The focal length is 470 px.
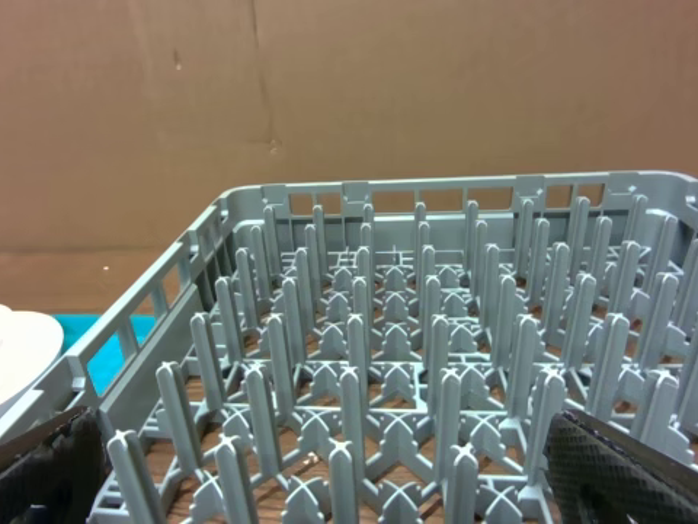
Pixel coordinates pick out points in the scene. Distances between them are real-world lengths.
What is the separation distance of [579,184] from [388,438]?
0.355 metres

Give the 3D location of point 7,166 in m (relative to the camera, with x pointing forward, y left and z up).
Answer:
(0.621, 0.470, 0.131)

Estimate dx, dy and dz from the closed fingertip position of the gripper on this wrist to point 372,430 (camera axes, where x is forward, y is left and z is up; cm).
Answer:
(22.2, -2.1, -7.8)

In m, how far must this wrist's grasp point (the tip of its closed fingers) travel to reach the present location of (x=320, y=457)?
0.230

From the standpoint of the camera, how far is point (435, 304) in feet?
1.143

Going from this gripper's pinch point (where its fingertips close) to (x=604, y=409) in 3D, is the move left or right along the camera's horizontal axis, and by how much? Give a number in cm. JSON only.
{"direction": "right", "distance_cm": 17.1}

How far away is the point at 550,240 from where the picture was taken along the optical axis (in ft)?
1.719

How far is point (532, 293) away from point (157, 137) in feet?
1.572

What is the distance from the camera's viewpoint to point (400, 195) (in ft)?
1.797

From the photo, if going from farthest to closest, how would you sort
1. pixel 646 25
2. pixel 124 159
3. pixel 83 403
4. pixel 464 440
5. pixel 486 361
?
1. pixel 124 159
2. pixel 646 25
3. pixel 486 361
4. pixel 464 440
5. pixel 83 403

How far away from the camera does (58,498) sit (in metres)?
0.079

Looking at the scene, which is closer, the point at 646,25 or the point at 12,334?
the point at 12,334

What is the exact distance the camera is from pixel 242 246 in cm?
52.0

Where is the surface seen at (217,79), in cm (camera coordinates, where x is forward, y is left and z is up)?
(55.5, 15.8, 21.9)

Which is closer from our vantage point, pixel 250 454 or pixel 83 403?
pixel 83 403

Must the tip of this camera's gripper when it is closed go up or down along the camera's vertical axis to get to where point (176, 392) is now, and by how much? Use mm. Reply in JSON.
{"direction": "down", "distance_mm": 40}

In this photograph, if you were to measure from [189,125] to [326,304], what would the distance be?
0.305m

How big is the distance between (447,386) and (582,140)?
427mm

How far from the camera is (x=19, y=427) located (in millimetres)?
216

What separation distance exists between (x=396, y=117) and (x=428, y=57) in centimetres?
7.2

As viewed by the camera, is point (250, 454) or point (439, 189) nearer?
point (250, 454)

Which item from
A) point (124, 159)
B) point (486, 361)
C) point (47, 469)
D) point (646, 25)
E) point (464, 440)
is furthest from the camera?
point (124, 159)

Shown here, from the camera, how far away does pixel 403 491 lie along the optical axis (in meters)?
0.262

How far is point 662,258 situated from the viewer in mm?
480

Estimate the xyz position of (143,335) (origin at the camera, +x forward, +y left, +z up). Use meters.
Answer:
(0.379, 0.169, -0.060)

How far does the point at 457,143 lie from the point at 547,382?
1.229 ft

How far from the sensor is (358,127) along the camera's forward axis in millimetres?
565
